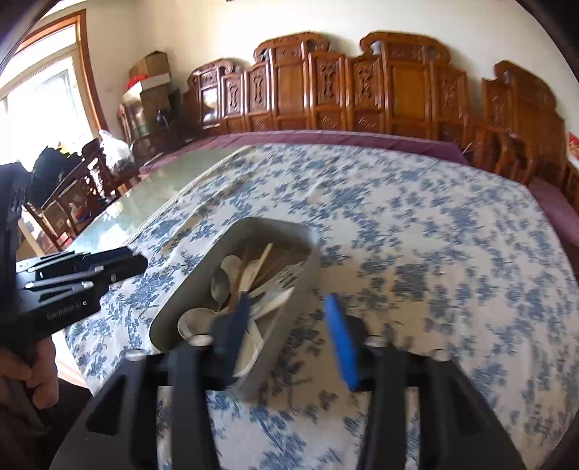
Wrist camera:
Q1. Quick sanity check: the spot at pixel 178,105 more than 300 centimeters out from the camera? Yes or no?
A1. No.

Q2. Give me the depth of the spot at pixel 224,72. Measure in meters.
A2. 1.259 meters or so.

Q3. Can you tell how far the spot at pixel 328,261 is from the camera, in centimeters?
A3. I'd say 29.9 centimeters.

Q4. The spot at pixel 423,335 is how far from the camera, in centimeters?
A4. About 19.5 centimeters.

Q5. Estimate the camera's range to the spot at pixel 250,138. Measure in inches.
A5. About 50.3 inches from the camera.

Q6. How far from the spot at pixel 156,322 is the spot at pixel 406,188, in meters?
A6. Roughly 0.482 meters.

